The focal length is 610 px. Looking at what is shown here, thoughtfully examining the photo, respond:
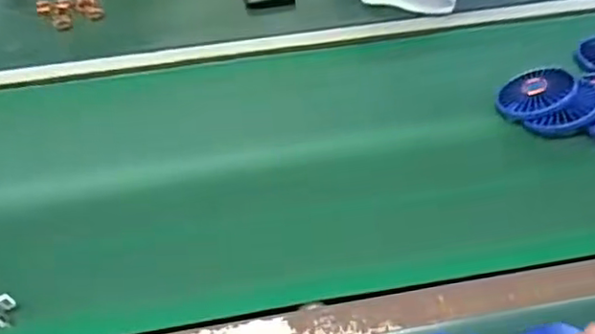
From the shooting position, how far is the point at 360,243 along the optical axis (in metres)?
1.00

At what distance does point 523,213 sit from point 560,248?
70 mm

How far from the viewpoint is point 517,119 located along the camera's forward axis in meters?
0.73

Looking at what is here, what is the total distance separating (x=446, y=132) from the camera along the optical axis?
3.115 feet

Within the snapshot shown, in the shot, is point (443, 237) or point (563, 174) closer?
point (563, 174)

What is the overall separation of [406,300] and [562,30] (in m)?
0.55

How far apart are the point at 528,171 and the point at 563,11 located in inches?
9.30

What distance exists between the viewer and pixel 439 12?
893 millimetres

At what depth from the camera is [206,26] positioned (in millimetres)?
932

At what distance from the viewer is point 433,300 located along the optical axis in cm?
54.7

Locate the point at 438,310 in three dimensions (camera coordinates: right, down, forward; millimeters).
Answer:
(125, 128, 539)

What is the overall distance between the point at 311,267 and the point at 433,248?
0.20m

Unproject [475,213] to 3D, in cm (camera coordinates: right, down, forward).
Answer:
(27.2, 7.3, 93.9)

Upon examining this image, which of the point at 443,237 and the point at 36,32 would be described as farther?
the point at 443,237

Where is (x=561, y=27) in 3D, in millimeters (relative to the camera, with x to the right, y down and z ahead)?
(377, -197, 899)

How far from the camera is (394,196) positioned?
0.98 meters

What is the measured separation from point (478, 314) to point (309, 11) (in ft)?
1.78

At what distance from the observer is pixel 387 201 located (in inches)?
38.90

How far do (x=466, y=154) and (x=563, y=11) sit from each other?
0.24 meters

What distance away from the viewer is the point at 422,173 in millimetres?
972

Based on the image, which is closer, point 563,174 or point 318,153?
point 563,174
